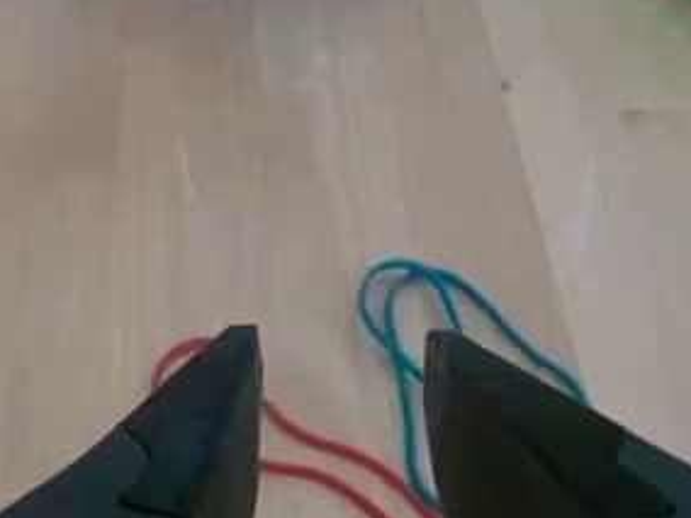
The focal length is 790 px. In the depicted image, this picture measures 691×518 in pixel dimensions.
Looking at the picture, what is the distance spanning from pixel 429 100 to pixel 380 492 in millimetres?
143

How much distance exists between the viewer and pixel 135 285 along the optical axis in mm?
221

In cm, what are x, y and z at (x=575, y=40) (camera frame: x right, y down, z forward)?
(9.2, -8.9, 32.5)

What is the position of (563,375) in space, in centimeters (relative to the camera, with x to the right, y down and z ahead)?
(6.4, 3.4, 24.2)

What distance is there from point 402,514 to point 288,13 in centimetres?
18.3

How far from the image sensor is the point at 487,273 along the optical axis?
255mm

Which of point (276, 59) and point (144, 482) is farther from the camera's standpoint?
point (276, 59)

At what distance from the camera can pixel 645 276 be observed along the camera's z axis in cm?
27.1

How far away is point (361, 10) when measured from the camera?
0.994 ft

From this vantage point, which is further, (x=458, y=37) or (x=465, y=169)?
(x=458, y=37)

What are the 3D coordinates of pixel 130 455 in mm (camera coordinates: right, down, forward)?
(-19, 17, 68)

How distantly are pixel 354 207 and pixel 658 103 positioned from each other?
14.2 cm

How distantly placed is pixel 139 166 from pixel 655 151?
190mm

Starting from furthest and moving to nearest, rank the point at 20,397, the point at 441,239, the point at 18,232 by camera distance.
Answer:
1. the point at 441,239
2. the point at 18,232
3. the point at 20,397

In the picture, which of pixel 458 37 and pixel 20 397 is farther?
pixel 458 37

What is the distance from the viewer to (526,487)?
7.6 cm

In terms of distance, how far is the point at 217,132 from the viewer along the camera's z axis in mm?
256

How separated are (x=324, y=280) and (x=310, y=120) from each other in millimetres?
62

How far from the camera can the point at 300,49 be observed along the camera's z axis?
11.20 inches

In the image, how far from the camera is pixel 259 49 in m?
0.279

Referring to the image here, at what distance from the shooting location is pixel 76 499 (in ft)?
0.196

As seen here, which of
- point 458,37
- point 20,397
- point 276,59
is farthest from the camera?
point 458,37

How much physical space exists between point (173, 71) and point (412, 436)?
144mm
